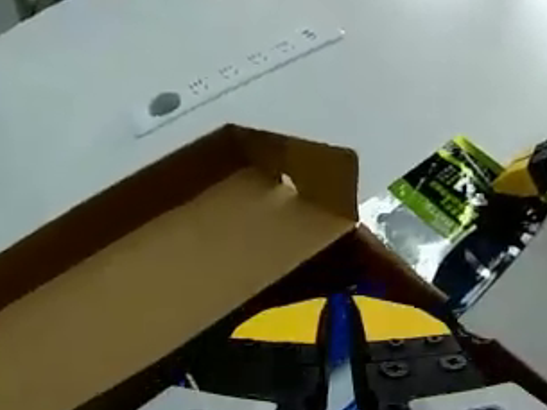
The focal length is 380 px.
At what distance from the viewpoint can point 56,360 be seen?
18.3cm

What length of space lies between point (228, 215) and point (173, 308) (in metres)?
0.084

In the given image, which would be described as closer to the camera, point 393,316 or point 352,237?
point 393,316

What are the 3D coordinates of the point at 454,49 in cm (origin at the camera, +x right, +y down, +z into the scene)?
(23.0, -19.6, 41.6)

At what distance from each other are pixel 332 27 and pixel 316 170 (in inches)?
13.42

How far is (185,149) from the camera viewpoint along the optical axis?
0.293 metres

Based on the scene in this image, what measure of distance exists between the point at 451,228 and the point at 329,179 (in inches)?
5.22

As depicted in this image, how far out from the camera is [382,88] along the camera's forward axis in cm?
38.4

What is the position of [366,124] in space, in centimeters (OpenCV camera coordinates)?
(9.1, -7.8, 35.6)

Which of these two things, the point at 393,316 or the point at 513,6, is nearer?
the point at 393,316

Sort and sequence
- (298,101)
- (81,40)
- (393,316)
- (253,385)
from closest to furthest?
1. (253,385)
2. (393,316)
3. (298,101)
4. (81,40)

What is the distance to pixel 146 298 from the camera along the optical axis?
0.211 meters

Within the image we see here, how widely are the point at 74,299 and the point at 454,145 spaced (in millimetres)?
343

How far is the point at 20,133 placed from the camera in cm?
42.1

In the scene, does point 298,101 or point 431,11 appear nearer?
point 298,101

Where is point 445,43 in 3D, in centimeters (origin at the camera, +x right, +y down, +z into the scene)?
(22.2, -20.7, 42.3)

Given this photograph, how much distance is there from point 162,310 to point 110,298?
2.02 inches

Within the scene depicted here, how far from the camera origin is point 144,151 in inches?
14.63

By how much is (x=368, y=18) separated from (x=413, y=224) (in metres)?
0.341

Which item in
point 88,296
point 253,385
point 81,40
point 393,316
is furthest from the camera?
point 81,40

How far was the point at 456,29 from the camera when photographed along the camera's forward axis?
44.5cm

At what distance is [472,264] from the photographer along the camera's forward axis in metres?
0.257

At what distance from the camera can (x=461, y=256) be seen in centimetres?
26.2
